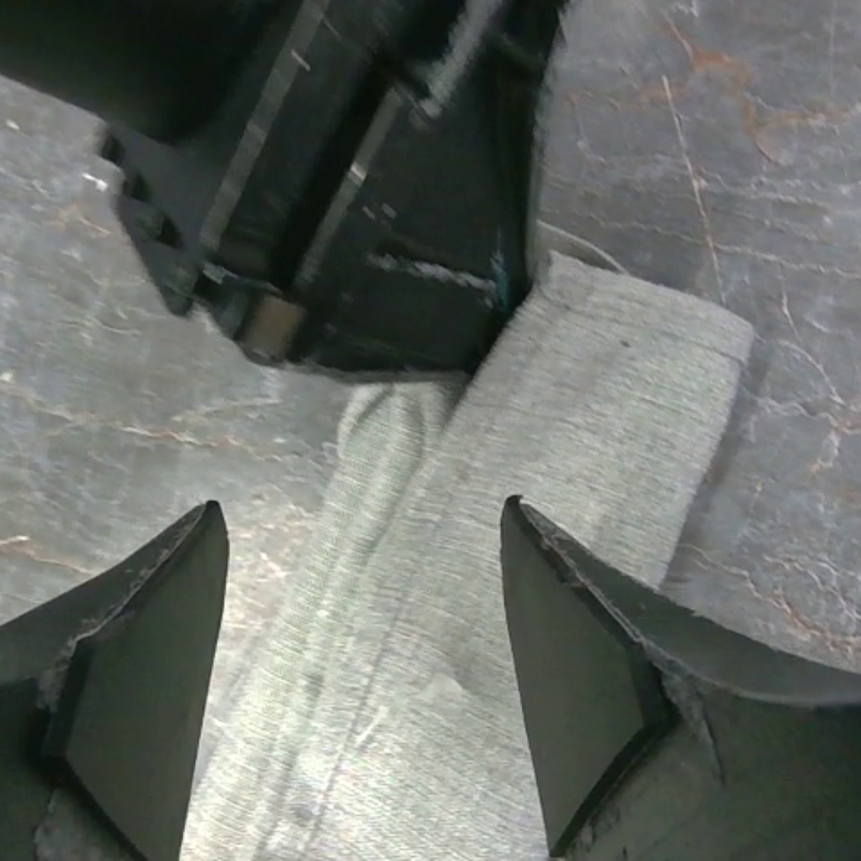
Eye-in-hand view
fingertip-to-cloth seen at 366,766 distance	10.5 centimeters
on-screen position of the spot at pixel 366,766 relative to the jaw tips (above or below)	below
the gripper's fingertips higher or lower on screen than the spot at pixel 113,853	higher
